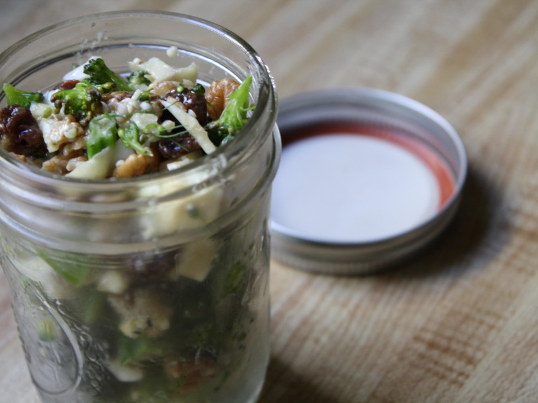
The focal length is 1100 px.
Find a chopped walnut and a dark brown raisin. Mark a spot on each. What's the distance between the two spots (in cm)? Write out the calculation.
Chopped walnut: pixel (141, 312), depth ≈ 29.8 cm
Dark brown raisin: pixel (18, 131), depth ≈ 30.0 cm
Difference across the image ≈ 6.0 cm
Depth difference = 30.0 − 29.8 = 0.2 cm
Straight-line distance = √(difference across the image² + depth difference²) = √(6.0² + 0.2²) = 6.0 cm
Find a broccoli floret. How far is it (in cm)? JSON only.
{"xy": [232, 116], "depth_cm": 29.8}
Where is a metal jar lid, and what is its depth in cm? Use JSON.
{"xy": [361, 180], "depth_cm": 43.3}
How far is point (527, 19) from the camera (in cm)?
53.1
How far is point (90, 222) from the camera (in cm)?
28.1
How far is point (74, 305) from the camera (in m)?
0.301
